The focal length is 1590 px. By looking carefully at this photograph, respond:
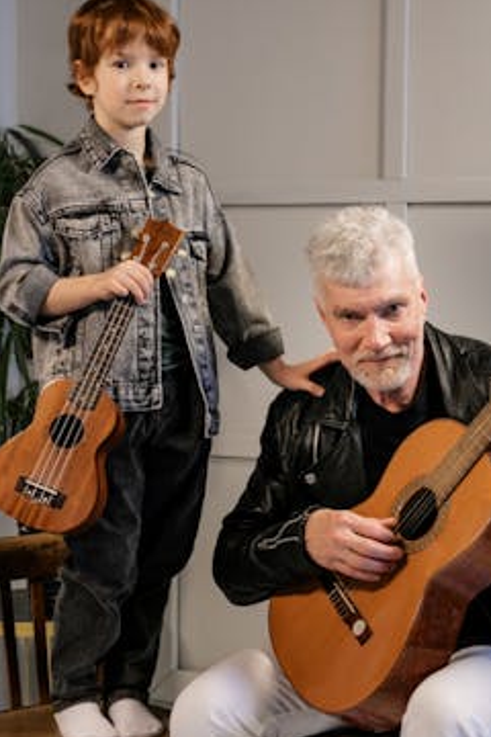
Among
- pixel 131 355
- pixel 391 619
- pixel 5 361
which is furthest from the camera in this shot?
pixel 5 361

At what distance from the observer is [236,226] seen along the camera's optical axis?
3.63 meters

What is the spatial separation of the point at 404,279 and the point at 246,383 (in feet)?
4.16

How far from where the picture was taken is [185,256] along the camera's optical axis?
9.06ft

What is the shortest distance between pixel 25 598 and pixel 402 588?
1528 mm

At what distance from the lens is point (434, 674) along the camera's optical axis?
225 centimetres

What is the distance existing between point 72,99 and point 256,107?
0.48 meters

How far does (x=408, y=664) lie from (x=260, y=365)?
785mm

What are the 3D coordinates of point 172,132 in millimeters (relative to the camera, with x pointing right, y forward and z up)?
(-163, 3654, 530)

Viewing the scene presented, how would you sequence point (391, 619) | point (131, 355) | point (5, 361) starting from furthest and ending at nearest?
point (5, 361), point (131, 355), point (391, 619)

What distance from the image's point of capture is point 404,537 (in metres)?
2.29

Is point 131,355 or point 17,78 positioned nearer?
point 131,355

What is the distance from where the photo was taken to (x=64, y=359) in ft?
8.95

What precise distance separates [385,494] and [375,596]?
0.16 meters

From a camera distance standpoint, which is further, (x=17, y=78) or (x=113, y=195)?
(x=17, y=78)

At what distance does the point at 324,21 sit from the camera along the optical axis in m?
3.51

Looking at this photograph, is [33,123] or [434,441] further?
[33,123]

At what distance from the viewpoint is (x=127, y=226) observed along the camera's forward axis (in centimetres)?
274

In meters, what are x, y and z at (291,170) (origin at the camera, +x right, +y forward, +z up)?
(0.10, 3.56, 0.43)

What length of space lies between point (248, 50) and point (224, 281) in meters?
0.90

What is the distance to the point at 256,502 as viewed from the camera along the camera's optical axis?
8.38ft

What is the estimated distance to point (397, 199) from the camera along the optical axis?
3.42 meters

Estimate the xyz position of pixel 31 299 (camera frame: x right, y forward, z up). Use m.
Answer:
(-0.36, 2.68, 0.11)
